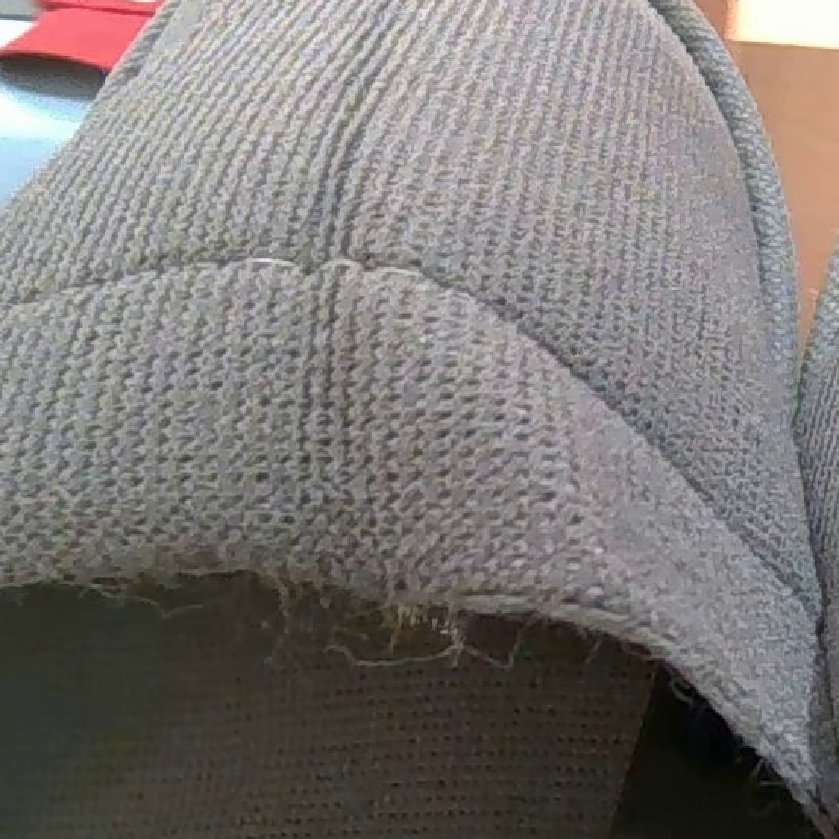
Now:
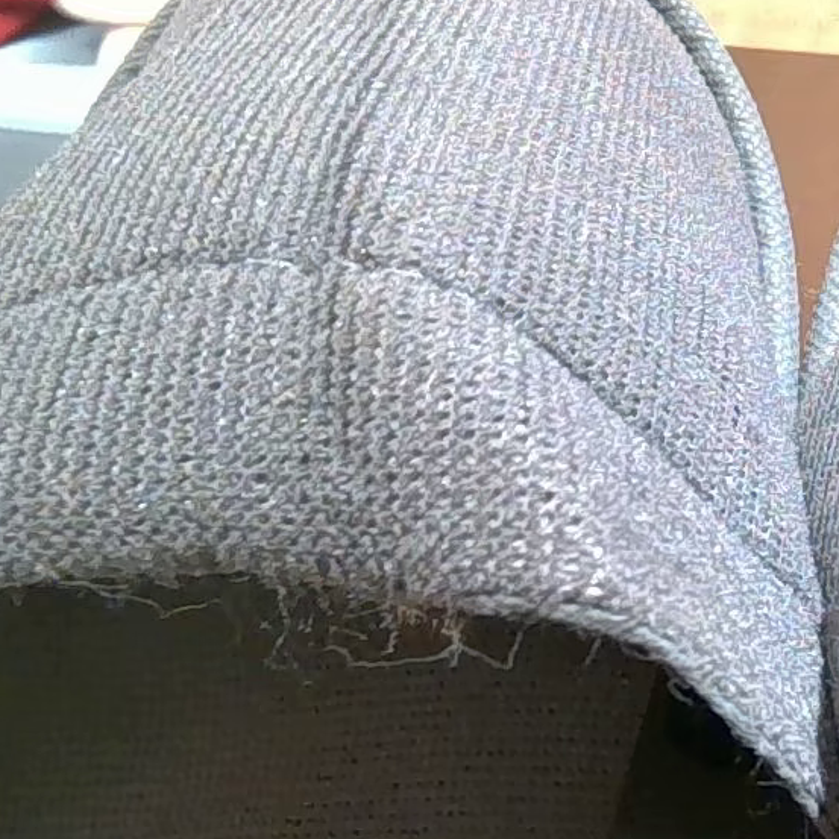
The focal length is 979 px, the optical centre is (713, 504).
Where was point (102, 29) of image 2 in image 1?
hidden
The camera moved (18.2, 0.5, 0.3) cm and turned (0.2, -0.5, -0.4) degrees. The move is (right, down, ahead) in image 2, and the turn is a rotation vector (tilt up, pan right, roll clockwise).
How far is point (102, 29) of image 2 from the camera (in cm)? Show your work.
Match in image 1: hidden, so can't triangulate
Estimated depth ≈ 65.7 cm
